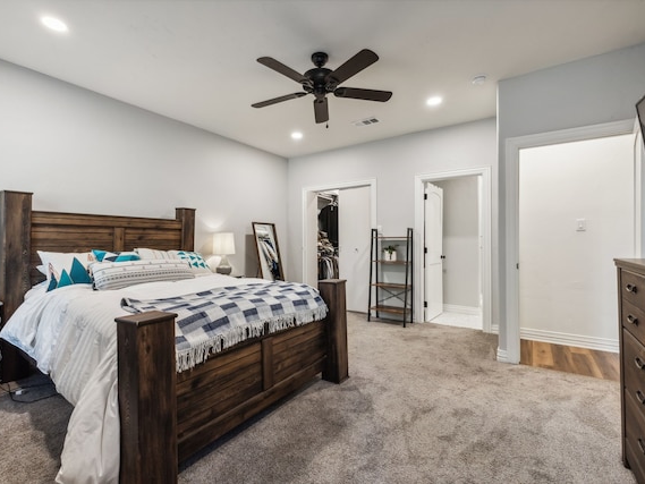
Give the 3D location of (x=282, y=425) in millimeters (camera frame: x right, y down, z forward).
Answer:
(-253, 1149, 2037)

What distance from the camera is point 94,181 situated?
10.9 ft

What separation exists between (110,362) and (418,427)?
177 centimetres

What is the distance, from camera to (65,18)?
2.21 meters

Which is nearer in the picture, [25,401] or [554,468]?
[554,468]

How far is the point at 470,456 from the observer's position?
70.0 inches

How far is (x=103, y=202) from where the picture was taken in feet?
11.1

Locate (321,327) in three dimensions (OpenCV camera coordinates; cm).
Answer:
(-2, 70, 268)

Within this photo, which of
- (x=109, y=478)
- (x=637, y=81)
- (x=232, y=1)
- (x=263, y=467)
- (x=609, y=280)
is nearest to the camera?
(x=109, y=478)

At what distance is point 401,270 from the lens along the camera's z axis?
4876mm

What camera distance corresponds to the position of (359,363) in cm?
311

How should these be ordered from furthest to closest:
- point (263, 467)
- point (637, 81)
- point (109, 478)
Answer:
point (637, 81) > point (263, 467) > point (109, 478)

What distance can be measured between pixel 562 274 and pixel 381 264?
2.20 meters

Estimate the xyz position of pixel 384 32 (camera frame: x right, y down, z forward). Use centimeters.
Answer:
(46, -156, 245)

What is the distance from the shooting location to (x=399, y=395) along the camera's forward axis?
2.47 meters

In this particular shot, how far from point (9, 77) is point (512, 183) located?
4.58m

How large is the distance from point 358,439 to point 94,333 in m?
1.56

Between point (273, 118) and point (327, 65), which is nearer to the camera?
point (327, 65)

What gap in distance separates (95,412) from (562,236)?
4408 mm

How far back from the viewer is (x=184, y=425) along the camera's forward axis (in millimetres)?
1607

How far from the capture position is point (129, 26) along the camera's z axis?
7.60 feet

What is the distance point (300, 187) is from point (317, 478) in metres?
4.72

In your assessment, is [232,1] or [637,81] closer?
[232,1]
